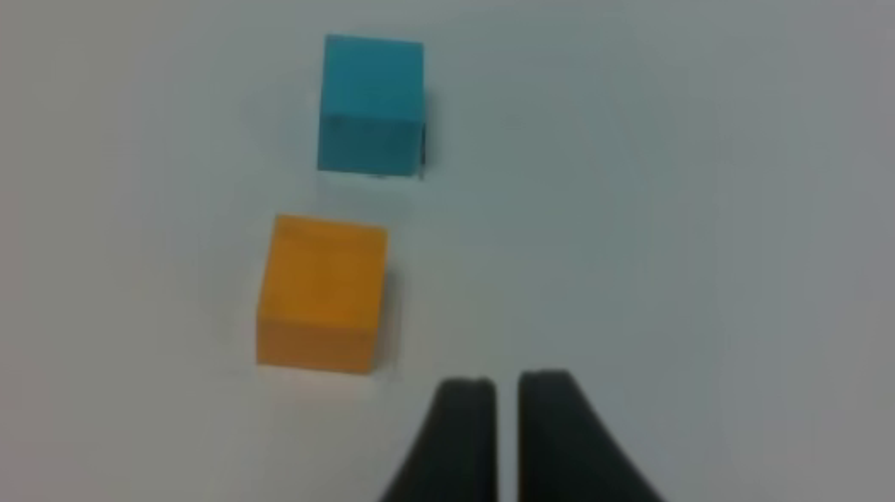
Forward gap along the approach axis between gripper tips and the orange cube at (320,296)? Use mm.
Around 207 millimeters
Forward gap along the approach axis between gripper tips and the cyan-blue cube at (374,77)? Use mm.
Around 288 millimeters
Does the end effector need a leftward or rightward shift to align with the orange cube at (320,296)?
Left
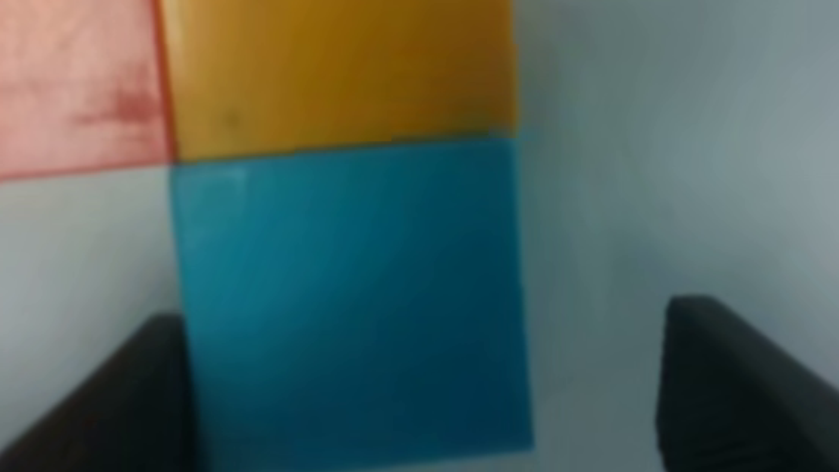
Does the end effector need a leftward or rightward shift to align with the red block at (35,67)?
Left
